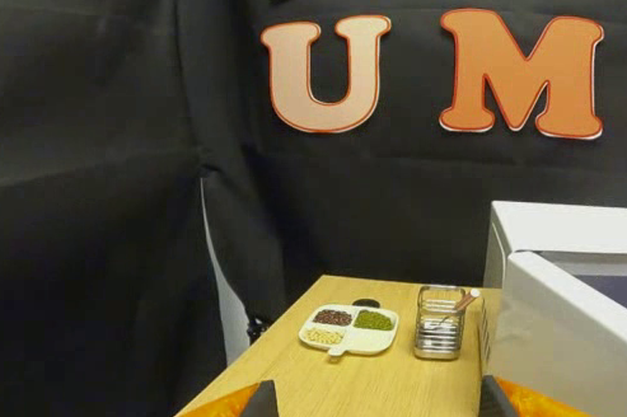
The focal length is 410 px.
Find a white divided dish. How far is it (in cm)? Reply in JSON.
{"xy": [361, 340], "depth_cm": 64.6}
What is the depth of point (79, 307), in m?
0.670
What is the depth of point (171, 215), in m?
0.980
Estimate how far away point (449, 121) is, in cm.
86.0
